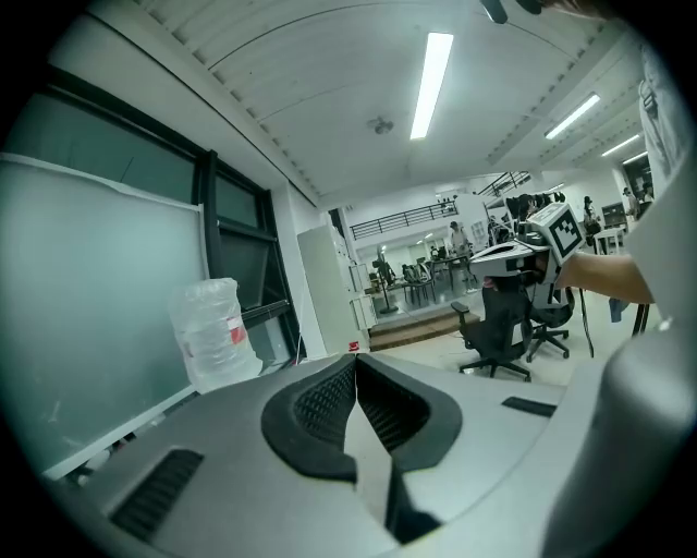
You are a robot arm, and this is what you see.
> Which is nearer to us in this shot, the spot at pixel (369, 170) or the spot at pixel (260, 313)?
The spot at pixel (260, 313)
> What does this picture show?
A fisheye view past a gripper's black fingers shows a large bright room with windows, office chairs, desks and several people, with a big clear plastic container on the left.
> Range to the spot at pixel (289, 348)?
187 cm
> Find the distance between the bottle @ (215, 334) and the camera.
46 cm
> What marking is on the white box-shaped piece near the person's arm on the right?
It has a black and white square marker pattern on it.
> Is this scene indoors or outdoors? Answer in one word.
Indoors
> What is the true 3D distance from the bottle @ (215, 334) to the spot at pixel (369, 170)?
292 cm
